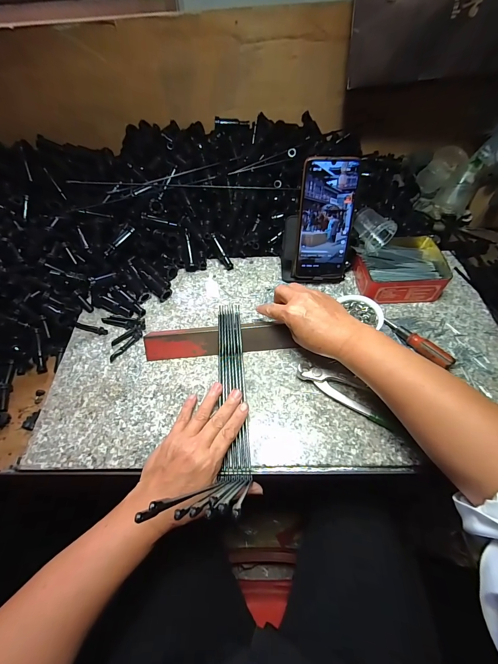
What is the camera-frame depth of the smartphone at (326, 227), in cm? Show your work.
Edge pixels: (333, 158), (319, 281)
Physical span across the line of sight ≈ 18.3 cm
Span in pixels = sqrt((333 - 319)^2 + (281 - 158)^2) = 124 px
Focal length ≈ 290 px
Depth = focal length * physical span / span in pixels = 290 * 18.3 / 124 = 42.8 cm
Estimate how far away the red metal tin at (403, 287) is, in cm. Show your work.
Edge pixels: (353, 270), (451, 270)
Physical span across the line of sight ≈ 15.5 cm
Span in pixels = 451 - 353 = 98 px
Depth = focal length * physical span / span in pixels = 290 * 15.5 / 98 = 45.9 cm
